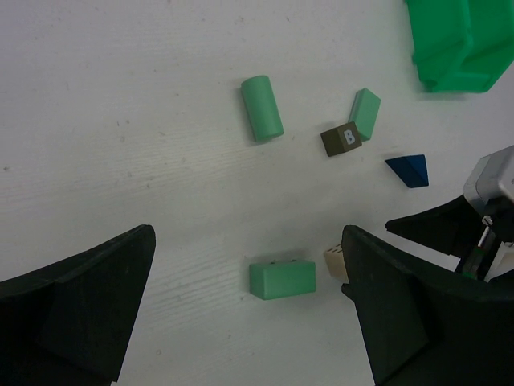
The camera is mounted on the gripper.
<question>gripper left or right of the green block at pixel 274,281?</question>
<answer>left</answer>
<question>Straight-line from the fingertips, is the green cylinder at most 80 mm away? Return a boolean.</question>
<answer>false</answer>
<question>i'm wondering: would 120 mm forward take the fingertips past the green block at pixel 274,281? Return a boolean.</question>
<answer>true</answer>
<question>To place the green block at pixel 274,281 at the green cylinder, would a person move it down or up in the picture?</question>
<answer>up</answer>
